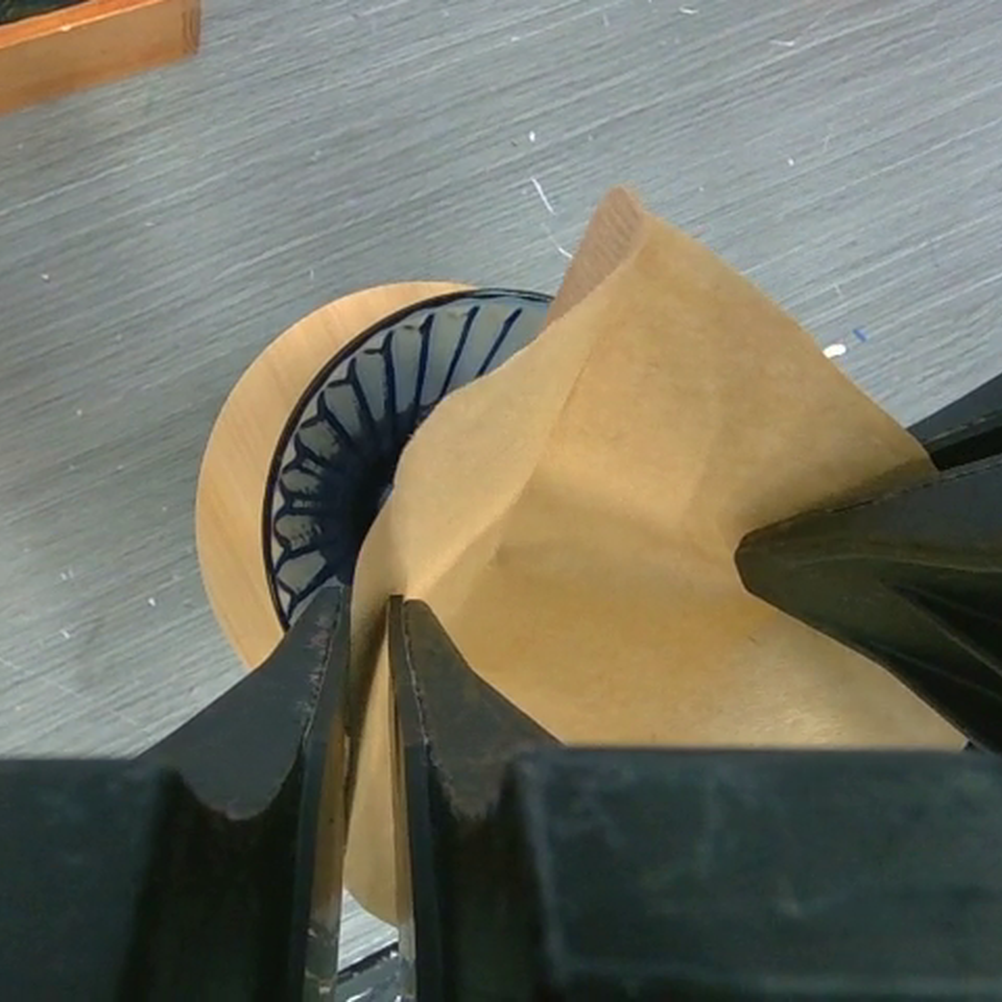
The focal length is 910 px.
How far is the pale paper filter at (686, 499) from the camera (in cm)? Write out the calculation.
True size ≈ 8.7 cm
Edges: (353, 602), (904, 433)
Apparent size = √((904 − 353)² + (602 − 433)²) = 576 px
Depth = focal length × true size ÷ apparent size = 910 × 8.7 ÷ 576 = 13.7 cm
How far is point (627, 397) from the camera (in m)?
0.15
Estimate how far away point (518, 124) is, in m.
0.38
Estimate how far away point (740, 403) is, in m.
0.14
